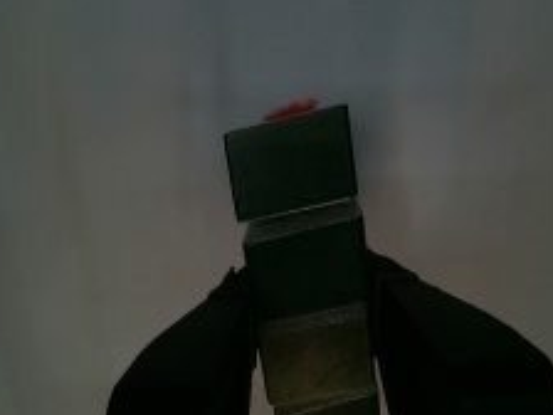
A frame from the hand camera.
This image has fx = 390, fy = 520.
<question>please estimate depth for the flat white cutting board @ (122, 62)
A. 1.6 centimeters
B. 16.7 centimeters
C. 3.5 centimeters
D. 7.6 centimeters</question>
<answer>B</answer>
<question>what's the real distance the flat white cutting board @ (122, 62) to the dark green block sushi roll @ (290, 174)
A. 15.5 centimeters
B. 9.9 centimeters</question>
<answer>B</answer>
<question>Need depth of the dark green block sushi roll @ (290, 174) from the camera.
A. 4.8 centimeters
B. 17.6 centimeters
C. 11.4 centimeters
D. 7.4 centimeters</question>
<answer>C</answer>
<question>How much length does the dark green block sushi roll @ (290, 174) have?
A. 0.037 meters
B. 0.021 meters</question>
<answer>A</answer>
